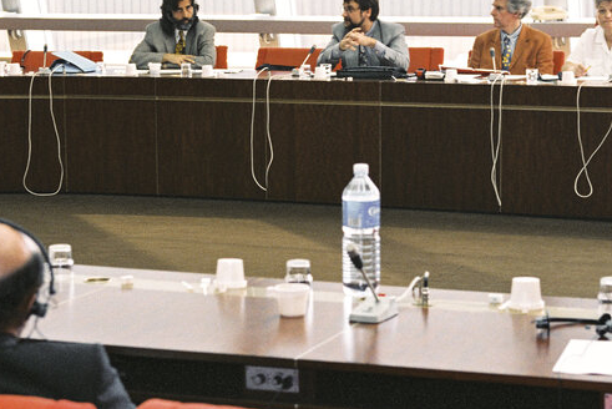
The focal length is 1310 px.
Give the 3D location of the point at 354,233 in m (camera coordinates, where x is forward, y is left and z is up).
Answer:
(4.17, -0.15, -0.09)

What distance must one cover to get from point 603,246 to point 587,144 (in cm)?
71

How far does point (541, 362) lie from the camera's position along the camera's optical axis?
2.88 m

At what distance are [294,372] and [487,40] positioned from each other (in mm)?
5366

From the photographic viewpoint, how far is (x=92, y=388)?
2.43m

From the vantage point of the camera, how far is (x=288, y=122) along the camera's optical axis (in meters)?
7.88

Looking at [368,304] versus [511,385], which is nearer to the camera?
[511,385]

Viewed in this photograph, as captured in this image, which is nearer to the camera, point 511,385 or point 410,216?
point 511,385

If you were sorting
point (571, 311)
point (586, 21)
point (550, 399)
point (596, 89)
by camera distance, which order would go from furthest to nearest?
1. point (586, 21)
2. point (596, 89)
3. point (571, 311)
4. point (550, 399)

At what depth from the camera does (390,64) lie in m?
7.84

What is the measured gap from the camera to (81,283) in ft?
12.4

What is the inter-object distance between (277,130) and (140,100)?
919 millimetres

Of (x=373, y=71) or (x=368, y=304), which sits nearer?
(x=368, y=304)

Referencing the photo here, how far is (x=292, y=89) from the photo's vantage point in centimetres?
786

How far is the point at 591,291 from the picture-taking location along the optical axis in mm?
5880

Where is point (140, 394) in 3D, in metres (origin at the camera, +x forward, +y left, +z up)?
(3.13, 0.40, -0.46)

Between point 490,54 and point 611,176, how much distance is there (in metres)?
1.21

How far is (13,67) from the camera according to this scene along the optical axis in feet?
27.6

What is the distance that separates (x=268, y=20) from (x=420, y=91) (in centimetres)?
370

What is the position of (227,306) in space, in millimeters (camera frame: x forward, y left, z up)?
(3481, 210, -271)

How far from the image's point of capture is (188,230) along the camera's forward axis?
7.29 metres

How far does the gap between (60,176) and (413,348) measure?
5.73 m

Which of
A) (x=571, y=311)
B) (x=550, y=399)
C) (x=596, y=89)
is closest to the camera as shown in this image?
(x=550, y=399)
